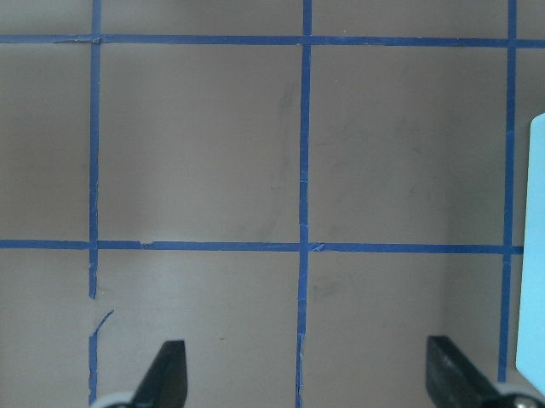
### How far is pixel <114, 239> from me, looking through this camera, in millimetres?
463 mm

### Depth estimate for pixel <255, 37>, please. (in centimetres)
45.3 cm

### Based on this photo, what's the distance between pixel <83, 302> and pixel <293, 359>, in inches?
10.1 in

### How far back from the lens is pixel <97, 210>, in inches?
18.2 in

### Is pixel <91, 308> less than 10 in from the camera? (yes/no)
No

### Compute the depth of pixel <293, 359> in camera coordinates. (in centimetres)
46.7 cm

